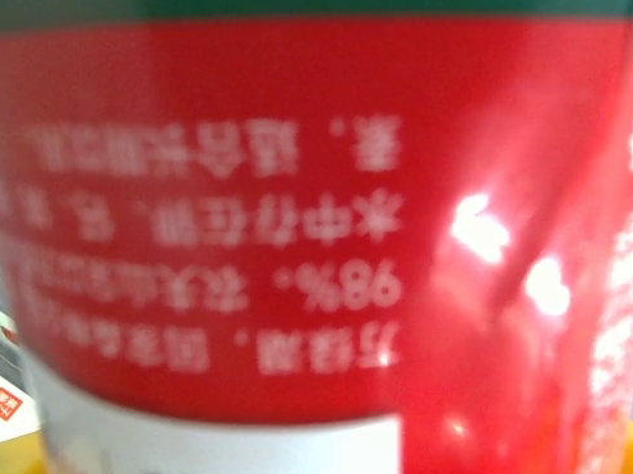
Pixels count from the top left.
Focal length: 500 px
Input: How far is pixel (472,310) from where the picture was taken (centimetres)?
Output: 5.2
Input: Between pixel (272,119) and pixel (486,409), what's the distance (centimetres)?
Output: 3.8
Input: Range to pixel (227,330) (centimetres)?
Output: 5.1
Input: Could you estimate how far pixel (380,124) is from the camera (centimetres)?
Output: 4.6
